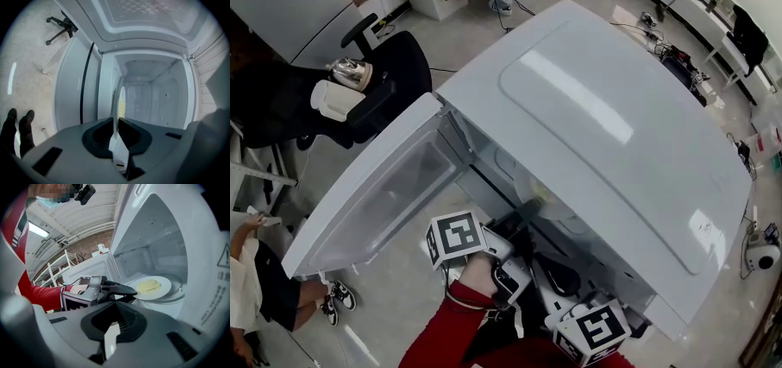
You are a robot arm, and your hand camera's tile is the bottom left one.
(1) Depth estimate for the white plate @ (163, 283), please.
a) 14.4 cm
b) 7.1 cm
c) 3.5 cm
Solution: a
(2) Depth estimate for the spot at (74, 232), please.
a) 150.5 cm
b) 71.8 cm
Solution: a
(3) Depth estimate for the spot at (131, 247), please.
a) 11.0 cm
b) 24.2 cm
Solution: b
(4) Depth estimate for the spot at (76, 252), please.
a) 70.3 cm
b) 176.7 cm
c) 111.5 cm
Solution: b
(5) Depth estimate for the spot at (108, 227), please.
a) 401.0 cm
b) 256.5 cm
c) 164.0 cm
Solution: c
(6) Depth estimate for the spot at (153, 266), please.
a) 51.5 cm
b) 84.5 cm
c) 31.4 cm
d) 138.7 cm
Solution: c
